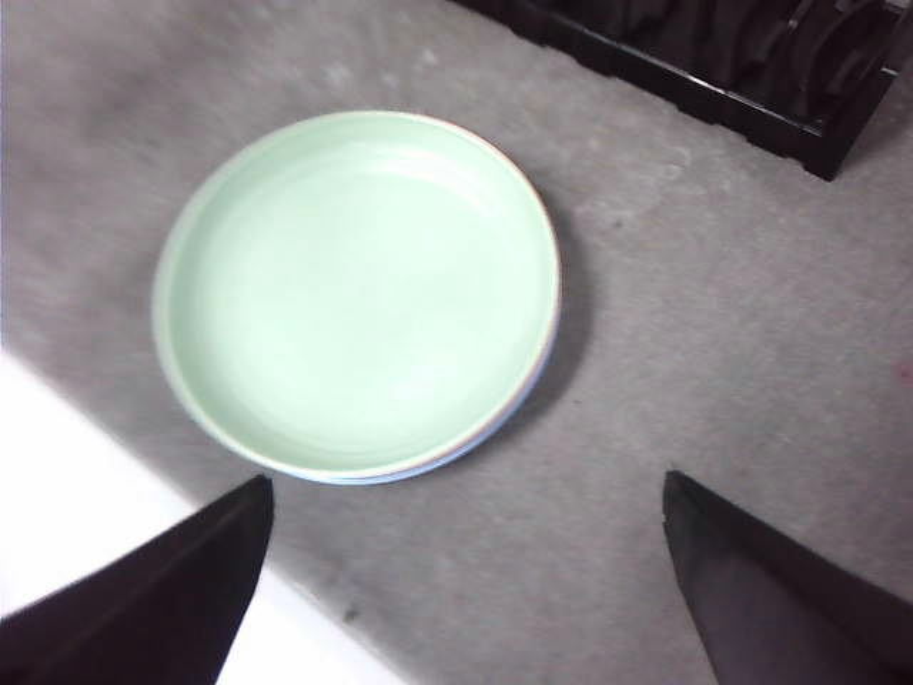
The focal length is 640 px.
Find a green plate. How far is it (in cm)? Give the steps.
Pixel: (357, 298)
Edges: (154, 297), (558, 297)
Apparent size = 558 − 154 = 404 px
Physical size ≈ 20.9 cm
Distance = focal length × physical size / apparent size = 640 × 20.9 / 404 = 33.1 cm
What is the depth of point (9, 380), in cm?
36.7
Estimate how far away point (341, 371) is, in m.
0.339
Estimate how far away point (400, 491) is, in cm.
31.9
